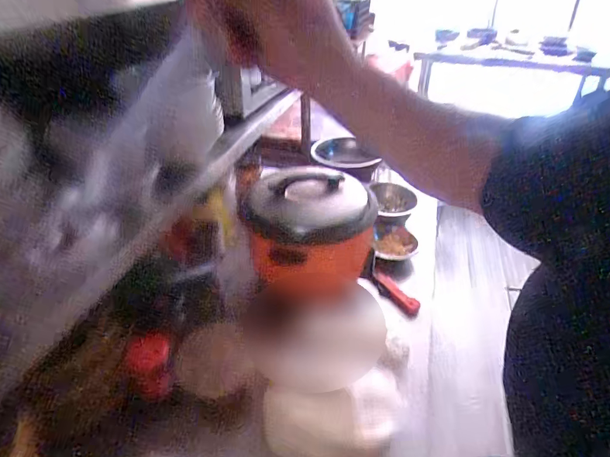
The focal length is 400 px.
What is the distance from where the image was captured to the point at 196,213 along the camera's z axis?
102.5cm

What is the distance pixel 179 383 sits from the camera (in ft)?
2.17

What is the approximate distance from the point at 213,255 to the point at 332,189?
0.36 m

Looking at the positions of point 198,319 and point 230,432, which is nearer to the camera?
point 230,432

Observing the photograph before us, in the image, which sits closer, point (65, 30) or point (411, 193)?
point (65, 30)

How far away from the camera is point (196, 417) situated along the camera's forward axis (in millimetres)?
658

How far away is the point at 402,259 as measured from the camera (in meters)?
1.02

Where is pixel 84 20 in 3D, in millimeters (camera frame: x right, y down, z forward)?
(-316, -298, 575)

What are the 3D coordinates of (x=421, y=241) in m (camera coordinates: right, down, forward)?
(0.312, 0.033, 1.064)

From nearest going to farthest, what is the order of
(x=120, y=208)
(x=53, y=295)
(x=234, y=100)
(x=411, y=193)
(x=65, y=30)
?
1. (x=65, y=30)
2. (x=53, y=295)
3. (x=120, y=208)
4. (x=234, y=100)
5. (x=411, y=193)

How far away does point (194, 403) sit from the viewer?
2.170 feet

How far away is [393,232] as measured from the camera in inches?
42.30

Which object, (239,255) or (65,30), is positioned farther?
(239,255)

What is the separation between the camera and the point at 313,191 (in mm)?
855

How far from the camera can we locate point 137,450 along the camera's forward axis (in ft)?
2.01

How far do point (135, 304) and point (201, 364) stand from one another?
15.4 centimetres

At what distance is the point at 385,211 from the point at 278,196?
0.39 metres

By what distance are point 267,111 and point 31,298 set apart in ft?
2.39

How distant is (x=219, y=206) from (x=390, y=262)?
46.5 cm

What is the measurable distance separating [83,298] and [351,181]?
0.57 meters

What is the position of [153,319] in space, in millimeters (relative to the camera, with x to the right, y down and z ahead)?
(-265, 160, 703)

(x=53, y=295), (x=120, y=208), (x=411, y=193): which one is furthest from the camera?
(x=411, y=193)

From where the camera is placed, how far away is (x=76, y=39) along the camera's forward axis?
58.5 cm
